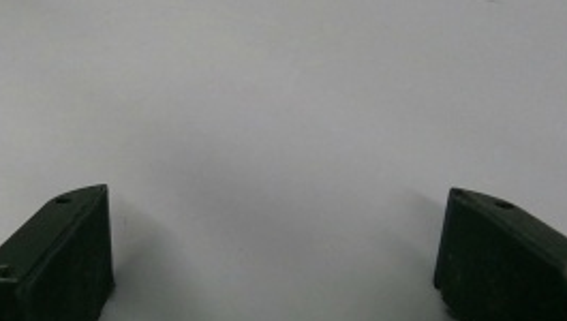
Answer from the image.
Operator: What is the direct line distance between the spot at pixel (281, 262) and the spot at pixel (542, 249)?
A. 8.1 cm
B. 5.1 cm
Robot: B.
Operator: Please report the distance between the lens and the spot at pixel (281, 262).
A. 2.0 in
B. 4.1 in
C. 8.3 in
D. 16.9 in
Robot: B.
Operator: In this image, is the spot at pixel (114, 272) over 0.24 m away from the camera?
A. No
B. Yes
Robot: A.
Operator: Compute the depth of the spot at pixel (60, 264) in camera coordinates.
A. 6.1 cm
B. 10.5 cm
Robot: A.
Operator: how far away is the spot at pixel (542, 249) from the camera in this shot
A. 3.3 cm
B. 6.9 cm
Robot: B.
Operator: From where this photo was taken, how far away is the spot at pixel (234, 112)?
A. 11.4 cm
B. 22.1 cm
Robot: A.
